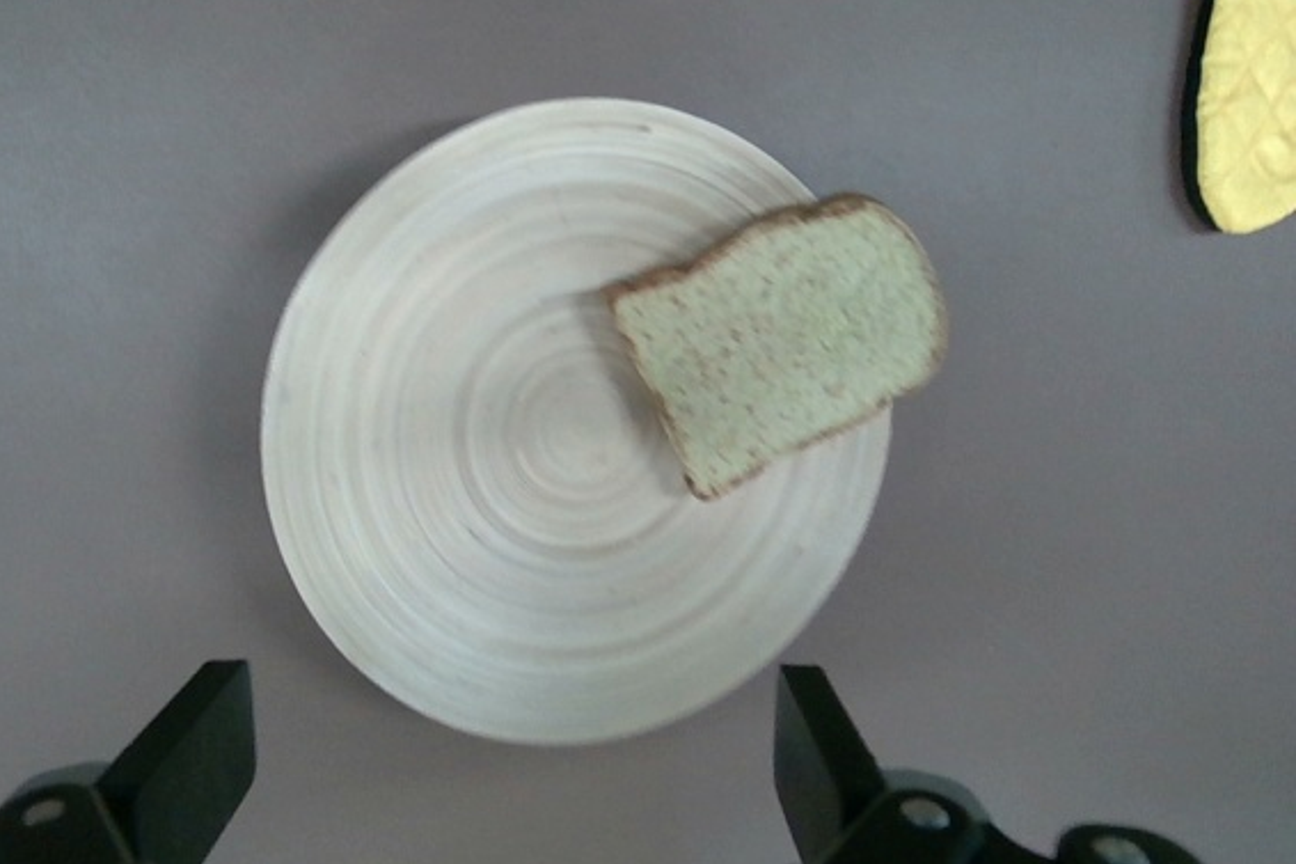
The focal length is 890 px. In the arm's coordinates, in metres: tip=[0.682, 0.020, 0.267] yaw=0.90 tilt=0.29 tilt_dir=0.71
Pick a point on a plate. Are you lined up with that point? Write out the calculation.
Plate: pixel (500, 544)
Where the gripper would land: (393, 448)
Error right in the picture ~ 0.049 m
Error up in the picture ~ -0.053 m
Picture right, in the arm's axes = (cos(yaw), sin(yaw)) = (cos(0.90), sin(0.90)) = (0.622, 0.783)
Picture up, in the arm's axes = (-sin(yaw), cos(yaw)) = (-0.783, 0.622)
Move = error right * picture right + error up * picture up = 0.049 * (0.622, 0.783) + (-0.053) * (-0.783, 0.622) = (0.072, 0.005) m
Target = tip + move = (0.682, 0.020) + (0.072, 0.005) = (0.754, 0.025) m
Length of the move = sqrt(0.072**2 + 0.005**2) = 0.072 m
Lined up (within 0.02 m)? 0.072 >= 0.02, so no
